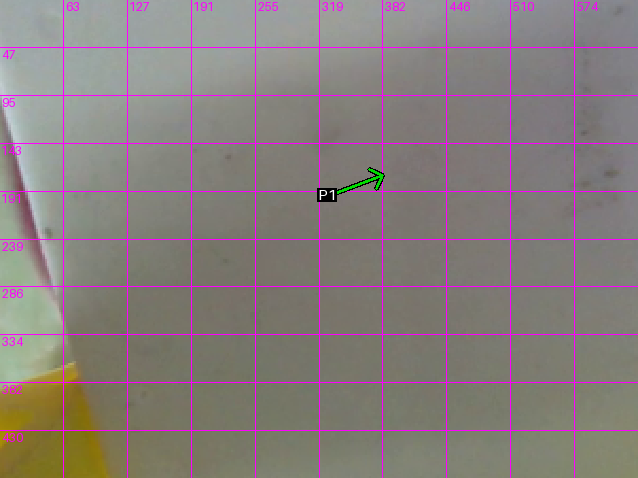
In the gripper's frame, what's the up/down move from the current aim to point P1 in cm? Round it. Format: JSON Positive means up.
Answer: {"up_cm": 5}
